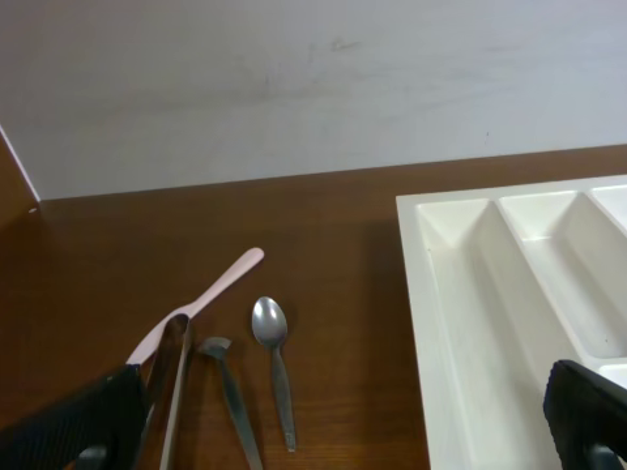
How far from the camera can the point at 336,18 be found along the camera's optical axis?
0.516m

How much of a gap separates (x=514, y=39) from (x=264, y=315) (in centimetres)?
44.5

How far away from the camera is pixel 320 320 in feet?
1.178

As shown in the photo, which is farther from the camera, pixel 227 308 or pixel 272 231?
pixel 272 231

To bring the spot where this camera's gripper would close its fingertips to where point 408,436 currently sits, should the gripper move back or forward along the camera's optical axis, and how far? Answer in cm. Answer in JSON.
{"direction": "forward", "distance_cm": 16.1}

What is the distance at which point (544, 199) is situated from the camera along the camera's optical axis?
0.381 meters

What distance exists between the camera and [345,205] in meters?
0.527

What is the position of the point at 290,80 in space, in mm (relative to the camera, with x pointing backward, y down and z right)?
(-562, -203, -29)

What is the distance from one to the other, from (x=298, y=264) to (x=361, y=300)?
90 millimetres

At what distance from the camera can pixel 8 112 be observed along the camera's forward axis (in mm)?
641

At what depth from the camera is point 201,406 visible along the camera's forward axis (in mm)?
305

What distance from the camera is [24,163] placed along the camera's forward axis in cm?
68.2

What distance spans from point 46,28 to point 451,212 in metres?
0.562

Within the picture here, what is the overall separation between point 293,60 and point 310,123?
83 millimetres

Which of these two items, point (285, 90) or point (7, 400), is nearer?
point (7, 400)

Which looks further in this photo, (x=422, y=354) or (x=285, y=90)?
(x=285, y=90)

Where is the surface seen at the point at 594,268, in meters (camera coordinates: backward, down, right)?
(-0.344, 0.029, 0.242)

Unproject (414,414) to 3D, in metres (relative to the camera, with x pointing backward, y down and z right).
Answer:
(-0.268, 0.116, 0.065)

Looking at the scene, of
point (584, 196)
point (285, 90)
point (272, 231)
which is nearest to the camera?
point (584, 196)

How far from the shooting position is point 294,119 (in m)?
0.588

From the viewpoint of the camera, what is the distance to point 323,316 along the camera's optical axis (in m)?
0.362

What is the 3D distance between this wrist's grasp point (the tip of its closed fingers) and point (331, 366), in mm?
230

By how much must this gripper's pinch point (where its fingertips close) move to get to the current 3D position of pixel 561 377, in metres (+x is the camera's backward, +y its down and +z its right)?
(0.009, -0.004, 0.045)

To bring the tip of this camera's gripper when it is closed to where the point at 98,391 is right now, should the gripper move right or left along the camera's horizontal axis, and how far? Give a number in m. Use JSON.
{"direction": "left", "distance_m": 0.047}

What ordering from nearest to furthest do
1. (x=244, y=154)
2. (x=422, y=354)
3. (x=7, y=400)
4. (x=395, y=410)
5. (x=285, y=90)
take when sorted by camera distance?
(x=422, y=354) < (x=395, y=410) < (x=7, y=400) < (x=285, y=90) < (x=244, y=154)

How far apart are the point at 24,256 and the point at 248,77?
361 mm

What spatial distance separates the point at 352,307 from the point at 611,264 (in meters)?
0.217
